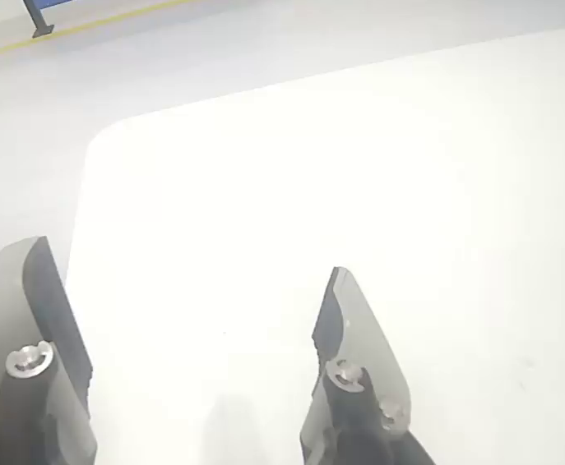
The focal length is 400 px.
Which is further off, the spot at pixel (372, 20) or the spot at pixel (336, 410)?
the spot at pixel (372, 20)
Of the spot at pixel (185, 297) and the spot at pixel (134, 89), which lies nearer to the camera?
the spot at pixel (185, 297)
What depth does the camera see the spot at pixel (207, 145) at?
406 mm
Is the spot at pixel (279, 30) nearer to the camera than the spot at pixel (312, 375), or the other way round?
the spot at pixel (312, 375)
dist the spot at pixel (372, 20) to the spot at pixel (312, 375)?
2286 mm
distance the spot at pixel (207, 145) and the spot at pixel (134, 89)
1826 mm
